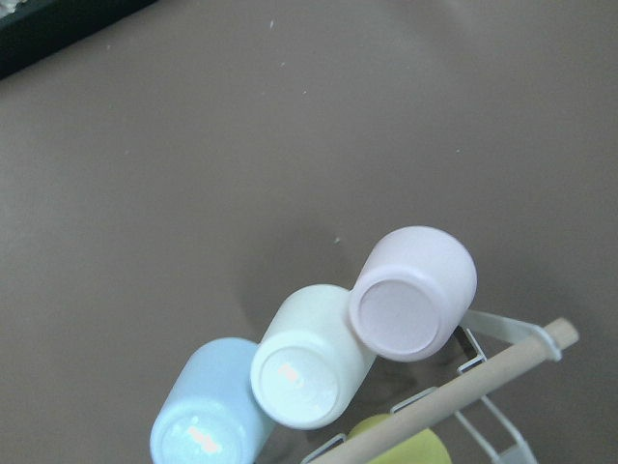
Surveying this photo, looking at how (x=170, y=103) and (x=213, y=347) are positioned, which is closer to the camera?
(x=213, y=347)

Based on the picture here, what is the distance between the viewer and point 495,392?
0.39 metres

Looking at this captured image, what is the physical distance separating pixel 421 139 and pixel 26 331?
0.40 meters

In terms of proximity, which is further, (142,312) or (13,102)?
(13,102)

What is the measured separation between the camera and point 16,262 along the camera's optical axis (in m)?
0.42

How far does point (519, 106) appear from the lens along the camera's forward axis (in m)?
0.41

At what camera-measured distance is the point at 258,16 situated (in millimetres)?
435

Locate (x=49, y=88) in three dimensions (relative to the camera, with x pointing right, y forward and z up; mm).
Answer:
(-253, 436, 142)

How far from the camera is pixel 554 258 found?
15.65 inches

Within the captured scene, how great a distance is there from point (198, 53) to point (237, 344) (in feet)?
0.95

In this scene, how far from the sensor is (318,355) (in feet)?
0.78

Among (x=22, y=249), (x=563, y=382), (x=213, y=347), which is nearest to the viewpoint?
(x=213, y=347)

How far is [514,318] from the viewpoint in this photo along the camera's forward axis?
39.4 cm

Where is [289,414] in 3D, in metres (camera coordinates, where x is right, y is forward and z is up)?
(-0.011, 0.243, -0.097)

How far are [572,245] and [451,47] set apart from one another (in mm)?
212

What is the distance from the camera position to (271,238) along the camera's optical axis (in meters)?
0.41

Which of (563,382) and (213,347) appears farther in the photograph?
(563,382)

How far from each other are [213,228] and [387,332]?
0.22m

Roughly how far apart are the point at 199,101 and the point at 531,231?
32.8 centimetres

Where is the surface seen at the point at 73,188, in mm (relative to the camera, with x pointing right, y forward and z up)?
(-222, 423, 44)

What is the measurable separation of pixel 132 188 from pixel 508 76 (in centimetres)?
36.6

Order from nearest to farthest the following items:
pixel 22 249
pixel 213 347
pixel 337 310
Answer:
pixel 337 310 < pixel 213 347 < pixel 22 249

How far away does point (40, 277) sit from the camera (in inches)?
16.29
